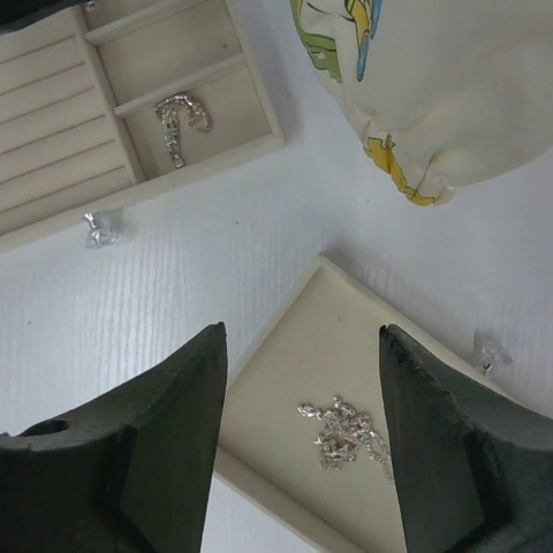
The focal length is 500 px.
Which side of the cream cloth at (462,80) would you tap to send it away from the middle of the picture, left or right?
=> left
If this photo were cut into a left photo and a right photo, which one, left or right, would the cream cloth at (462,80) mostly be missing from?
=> left
